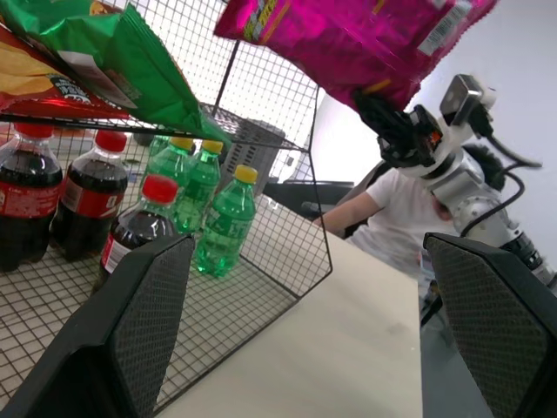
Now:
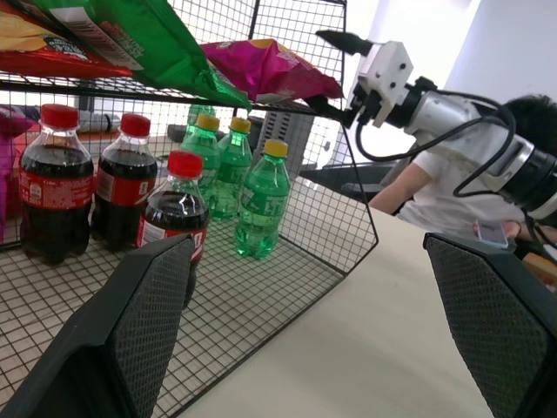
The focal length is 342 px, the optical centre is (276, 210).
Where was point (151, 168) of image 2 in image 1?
[122, 182]
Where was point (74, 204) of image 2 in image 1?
[38, 213]
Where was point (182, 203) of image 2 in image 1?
[153, 226]
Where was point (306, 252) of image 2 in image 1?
[263, 273]
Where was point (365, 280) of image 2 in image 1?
[316, 305]
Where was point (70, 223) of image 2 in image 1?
[31, 231]
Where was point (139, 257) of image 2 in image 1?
on the gripper
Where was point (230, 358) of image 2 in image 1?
[184, 378]
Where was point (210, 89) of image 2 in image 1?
[196, 128]
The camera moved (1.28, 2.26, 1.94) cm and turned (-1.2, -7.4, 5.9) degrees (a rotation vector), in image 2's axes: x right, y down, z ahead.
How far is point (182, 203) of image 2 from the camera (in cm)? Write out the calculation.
In image 1: (153, 226)
Lens distortion: small
With the camera's turn undone = (153, 226) rotated by (1.2, 7.4, -5.9) degrees = (203, 228)
Shift in y = 228 - 203 = 25 px
Pixels from centre = 228 - 210 = 18 px
Depth = (focal length · move down - pixels from centre · move ahead) / shift = (342 · 2.26 - 18 · 1.94) / 25 = (772.92 - 34.92) / 25 = 738 / 25 = 29.5 cm
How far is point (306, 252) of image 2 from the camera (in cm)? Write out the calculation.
In image 1: (263, 273)
Lens distortion: small
With the camera's turn undone = (263, 273) rotated by (1.2, 7.4, -5.9) degrees = (313, 265)
Shift in y = 265 - 252 = 13 px
Pixels from centre = 265 - 210 = 55 px
Depth = (focal length · move down - pixels from centre · move ahead) / shift = (342 · 2.26 - 55 · 1.94) / 13 = (772.92 - 106.7) / 13 = 666.22 / 13 = 51.2 cm
